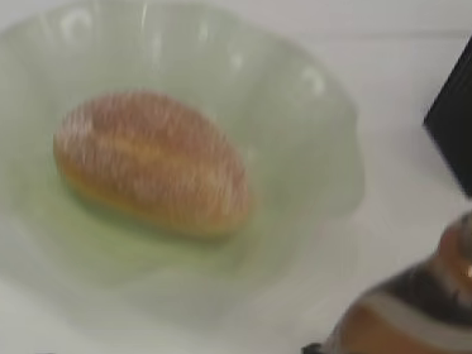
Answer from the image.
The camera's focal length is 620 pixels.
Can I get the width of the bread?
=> 6.4 centimetres
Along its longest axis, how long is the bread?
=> 10.4 centimetres
